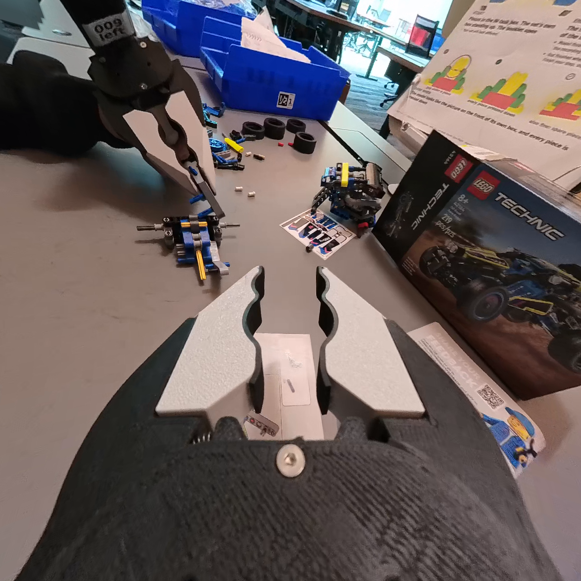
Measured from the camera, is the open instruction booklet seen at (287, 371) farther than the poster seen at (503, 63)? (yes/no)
No
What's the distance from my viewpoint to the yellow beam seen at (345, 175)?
0.321 m
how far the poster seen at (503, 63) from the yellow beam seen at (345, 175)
0.244 m
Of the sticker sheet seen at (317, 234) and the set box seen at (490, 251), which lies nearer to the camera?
The set box
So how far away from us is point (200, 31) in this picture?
0.642 m
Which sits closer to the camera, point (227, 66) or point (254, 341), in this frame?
Point (254, 341)
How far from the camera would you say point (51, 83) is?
0.262 m
